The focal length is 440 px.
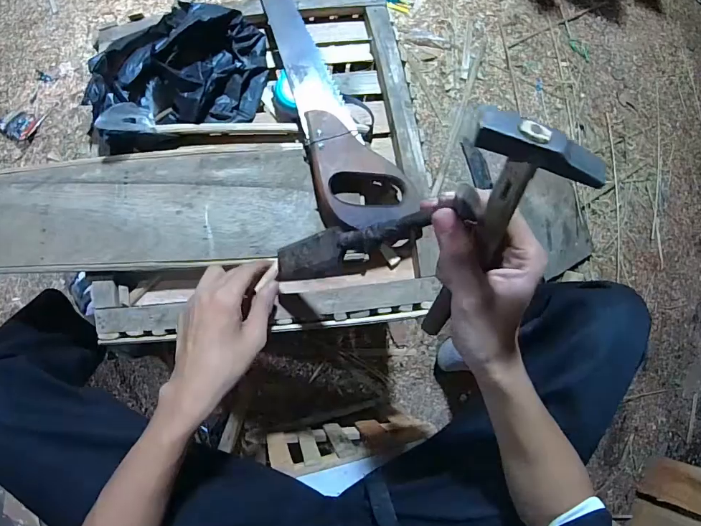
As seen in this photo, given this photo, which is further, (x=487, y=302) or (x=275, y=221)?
(x=275, y=221)

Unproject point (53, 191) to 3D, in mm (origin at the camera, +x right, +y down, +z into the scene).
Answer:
(-336, -83, 417)

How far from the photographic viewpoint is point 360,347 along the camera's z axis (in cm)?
84.5

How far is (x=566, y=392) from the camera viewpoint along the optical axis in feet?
1.250

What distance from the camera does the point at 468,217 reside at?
25.3 cm

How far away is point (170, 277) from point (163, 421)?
0.619 ft

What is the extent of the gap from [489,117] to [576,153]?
47 mm

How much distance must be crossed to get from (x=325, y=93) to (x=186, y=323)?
11.43 inches

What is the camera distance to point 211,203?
451 mm

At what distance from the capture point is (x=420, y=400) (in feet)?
2.830

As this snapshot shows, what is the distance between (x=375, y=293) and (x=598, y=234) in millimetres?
773

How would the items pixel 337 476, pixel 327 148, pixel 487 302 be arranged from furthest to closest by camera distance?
pixel 337 476
pixel 327 148
pixel 487 302

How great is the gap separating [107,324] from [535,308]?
480 mm

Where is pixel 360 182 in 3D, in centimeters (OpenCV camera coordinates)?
(1.2, -8.6, 47.5)

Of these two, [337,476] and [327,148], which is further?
[337,476]

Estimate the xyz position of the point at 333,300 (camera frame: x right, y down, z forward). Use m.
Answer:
(-0.018, 0.040, 0.466)

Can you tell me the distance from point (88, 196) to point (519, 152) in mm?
437

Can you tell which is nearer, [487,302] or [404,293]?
[487,302]

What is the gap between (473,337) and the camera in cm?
28.7

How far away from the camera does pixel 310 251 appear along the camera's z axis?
38.4 centimetres

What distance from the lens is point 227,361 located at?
35.9 centimetres

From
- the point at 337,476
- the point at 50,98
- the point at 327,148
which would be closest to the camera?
the point at 327,148

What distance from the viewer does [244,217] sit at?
45.5cm
